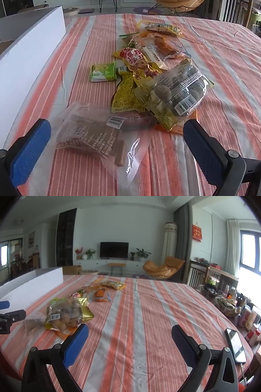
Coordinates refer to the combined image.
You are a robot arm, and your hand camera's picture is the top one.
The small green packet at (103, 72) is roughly 5.2 cm across.
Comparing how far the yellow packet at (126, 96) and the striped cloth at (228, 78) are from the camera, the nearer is the yellow packet.
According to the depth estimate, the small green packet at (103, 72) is 31.4 cm from the camera.
